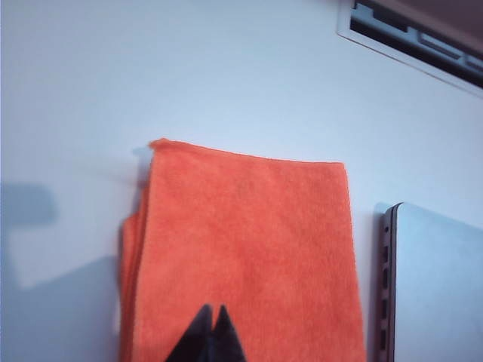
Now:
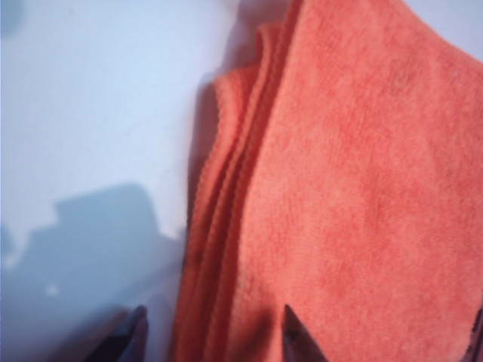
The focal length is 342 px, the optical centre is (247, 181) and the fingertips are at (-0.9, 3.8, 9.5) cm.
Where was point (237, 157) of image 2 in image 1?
[136, 256]
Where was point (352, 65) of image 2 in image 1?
[202, 190]
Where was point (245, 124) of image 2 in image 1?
[137, 238]
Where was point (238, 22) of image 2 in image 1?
[136, 189]
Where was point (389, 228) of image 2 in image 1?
[262, 278]
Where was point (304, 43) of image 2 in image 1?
[158, 191]
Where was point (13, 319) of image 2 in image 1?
out of view
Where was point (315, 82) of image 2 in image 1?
[175, 206]
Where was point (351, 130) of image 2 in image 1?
[216, 224]
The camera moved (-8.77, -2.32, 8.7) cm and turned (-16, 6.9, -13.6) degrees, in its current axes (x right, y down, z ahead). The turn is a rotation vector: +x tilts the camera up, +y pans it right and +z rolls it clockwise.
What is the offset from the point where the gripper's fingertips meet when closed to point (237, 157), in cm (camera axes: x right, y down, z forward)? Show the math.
In image 1: (136, 256)
Lens distortion: small
Corrected for the turn = (136, 256) rotated by (16, -6.9, 13.6) degrees = (86, 127)
Parallax in x = 86 - 237 = -151 px
Pixels from centre = 86 - 247 = -161 px
Depth = (focal length * move right - pixels from centre * move ahead) / parallax = (342 * (-8.77) - (-161) * 8.7) / (-151) = (-2999.34 - (-1400.7)) / (-151) = -1598.64 / (-151) = 10.6 cm
Right of the camera = (x - centre x) * depth / focal length = (237 - 247) * 10.6 / 342 = -0.3 cm
Down from the camera = (y - centre y) * depth / focal length = (157 - 181) * 10.6 / 342 = -0.7 cm
Offset = (right, down, depth) - fingertips = (-0.3, -0.7, 10.6) - (-0.9, 3.8, 9.5) = (0.6, -4.5, 1.1) cm
If I closed now, would that point be between the fingertips? no
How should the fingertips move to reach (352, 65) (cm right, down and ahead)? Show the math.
In image 1: (202, 190)
Lens distortion: small
Corrected for the turn = (202, 190) rotated by (16, -6.9, 13.6) degrees = (168, 76)
Parallax in x = 168 - 352 = -184 px
Pixels from centre = 168 - 247 = -79 px
Depth = (focal length * move right - pixels from centre * move ahead) / parallax = (342 * (-8.77) - (-79) * 8.7) / (-184) = (-2999.34 - (-687.3)) / (-184) = -2312.04 / (-184) = 12.6 cm
Right of the camera = (x - centre x) * depth / focal length = (352 - 247) * 12.6 / 342 = 3.9 cm
Down from the camera = (y - centre y) * depth / focal length = (65 - 181) * 12.6 / 342 = -4.3 cm
Offset = (right, down, depth) - fingertips = (3.9, -4.3, 12.6) - (-0.9, 3.8, 9.5) = (4.8, -8.1, 3.1) cm
If I closed now, would that point be between the fingertips? no
